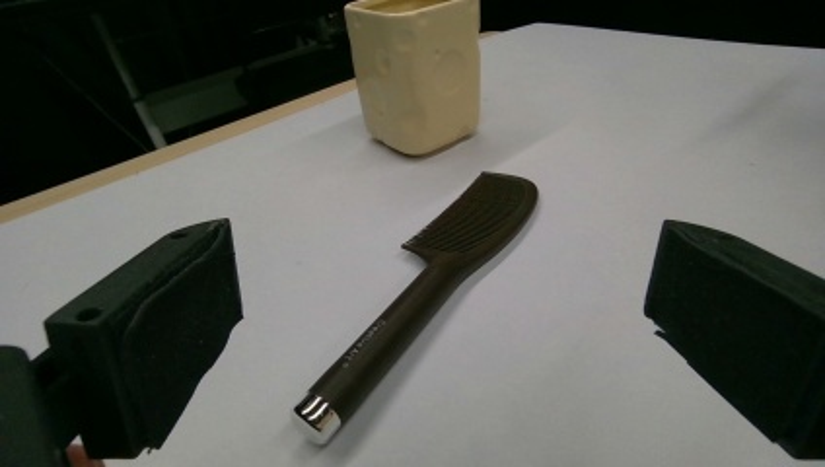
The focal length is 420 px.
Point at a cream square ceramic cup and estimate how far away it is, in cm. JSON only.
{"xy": [413, 35], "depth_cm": 28.0}
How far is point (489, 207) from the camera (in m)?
0.270
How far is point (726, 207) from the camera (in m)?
0.257
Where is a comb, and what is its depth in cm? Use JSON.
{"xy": [467, 234], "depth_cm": 24.7}
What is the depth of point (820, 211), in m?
0.245
